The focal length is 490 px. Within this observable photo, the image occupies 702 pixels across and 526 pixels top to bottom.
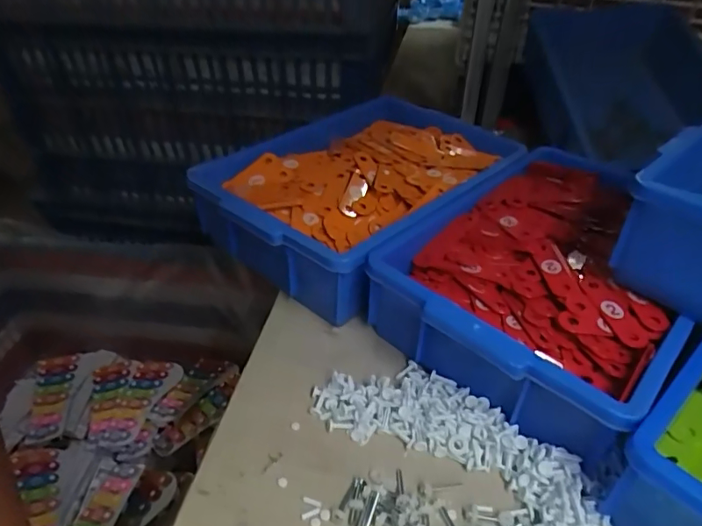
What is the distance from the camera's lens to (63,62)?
949 mm

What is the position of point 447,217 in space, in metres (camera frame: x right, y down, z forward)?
(0.103, -0.048, 0.521)

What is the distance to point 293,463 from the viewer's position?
389 mm

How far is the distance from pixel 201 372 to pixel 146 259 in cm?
29.7

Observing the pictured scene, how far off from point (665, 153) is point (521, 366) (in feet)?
0.757

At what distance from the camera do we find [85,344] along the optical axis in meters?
1.196

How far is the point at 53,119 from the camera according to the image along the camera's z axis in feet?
3.427

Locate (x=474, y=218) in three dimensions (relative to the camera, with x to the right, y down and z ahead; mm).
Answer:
(130, -47, 517)

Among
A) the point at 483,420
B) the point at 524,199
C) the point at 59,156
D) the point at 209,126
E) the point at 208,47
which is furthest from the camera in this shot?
the point at 59,156

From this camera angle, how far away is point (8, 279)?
105.8 centimetres

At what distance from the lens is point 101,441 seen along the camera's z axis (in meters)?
0.992

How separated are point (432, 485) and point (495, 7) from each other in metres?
0.872

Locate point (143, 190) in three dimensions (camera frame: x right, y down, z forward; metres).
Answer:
(-0.472, -0.165, 1.115)

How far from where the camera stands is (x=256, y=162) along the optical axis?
22.62 inches

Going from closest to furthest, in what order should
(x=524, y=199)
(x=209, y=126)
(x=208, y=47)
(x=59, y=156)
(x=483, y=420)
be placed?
(x=483, y=420)
(x=524, y=199)
(x=208, y=47)
(x=209, y=126)
(x=59, y=156)

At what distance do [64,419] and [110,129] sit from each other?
25.01 inches

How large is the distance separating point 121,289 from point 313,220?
0.731m

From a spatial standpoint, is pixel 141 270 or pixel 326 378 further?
pixel 141 270

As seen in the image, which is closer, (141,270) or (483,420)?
(483,420)

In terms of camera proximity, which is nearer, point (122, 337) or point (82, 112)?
point (82, 112)

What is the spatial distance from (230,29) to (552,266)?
67.2cm

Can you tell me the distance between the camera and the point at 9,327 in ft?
3.737

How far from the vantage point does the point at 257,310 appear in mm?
1011
